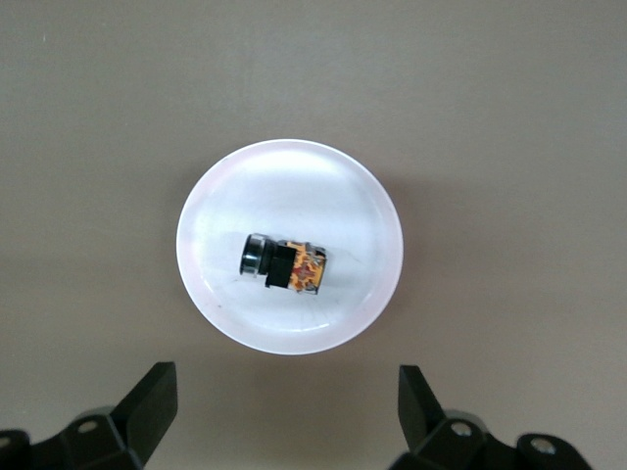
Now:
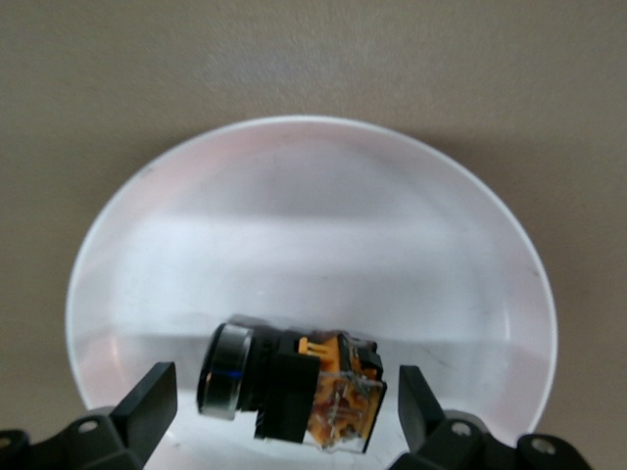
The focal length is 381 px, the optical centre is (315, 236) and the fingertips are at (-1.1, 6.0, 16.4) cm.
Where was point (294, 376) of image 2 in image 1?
[284, 253]
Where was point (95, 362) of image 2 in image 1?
[185, 254]
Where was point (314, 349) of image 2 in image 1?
[294, 246]
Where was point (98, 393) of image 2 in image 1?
[185, 270]
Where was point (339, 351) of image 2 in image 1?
[306, 247]
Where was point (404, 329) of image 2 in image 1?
[338, 244]
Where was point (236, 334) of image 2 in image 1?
[257, 239]
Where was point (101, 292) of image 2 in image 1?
[190, 219]
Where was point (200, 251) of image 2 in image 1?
[240, 200]
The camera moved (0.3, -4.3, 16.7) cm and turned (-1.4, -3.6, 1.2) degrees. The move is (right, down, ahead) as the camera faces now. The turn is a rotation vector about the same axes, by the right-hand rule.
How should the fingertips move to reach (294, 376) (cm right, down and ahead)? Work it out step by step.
In image 1: (284, 253)
Lens distortion: small
Corrected for the turn = (284, 253) rotated by (1.4, 3.6, -1.2) degrees = (308, 244)
Parallax in y = 244 - 376 = -132 px
Pixels from centre = 244 - 236 = 8 px
Depth = (focal length * move down - pixels from centre * move ahead) / parallax = (381 * (-4.3) - 8 * 16.7) / (-132) = (-1638.3 - 133.6) / (-132) = -1771.9 / (-132) = 13.4 cm
Right of the camera = (x - centre x) * depth / focal length = (294 - 315) * 13.4 / 381 = -0.7 cm
Down from the camera = (y - centre y) * depth / focal length = (376 - 236) * 13.4 / 381 = 4.9 cm
Offset = (right, down, depth) - fingertips = (-0.7, 4.9, 13.4) - (-1.1, 6.0, 16.4) = (0.4, -1.1, -3.0) cm
Would the fingertips close on that exact spot? maybe
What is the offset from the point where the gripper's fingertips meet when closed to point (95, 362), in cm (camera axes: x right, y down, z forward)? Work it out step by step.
In image 1: (185, 254)
Lens distortion: small
Corrected for the turn = (185, 254) rotated by (1.4, 3.6, -1.2) degrees = (212, 247)
Parallax in x = 212 - 95 = 117 px
Pixels from centre = 212 - 315 = -103 px
Depth = (focal length * move right - pixels from centre * move ahead) / parallax = (381 * 0.3 - (-103) * 16.7) / 117 = (114.3 - (-1720.1)) / 117 = 1834.4 / 117 = 15.7 cm
Right of the camera = (x - centre x) * depth / focal length = (95 - 315) * 15.7 / 381 = -9.1 cm
Down from the camera = (y - centre y) * depth / focal length = (362 - 236) * 15.7 / 381 = 5.2 cm
Offset = (right, down, depth) - fingertips = (-9.1, 5.2, 15.7) - (-1.1, 6.0, 16.4) = (-8.0, -0.8, -0.7) cm
Would the fingertips close on that exact spot? no
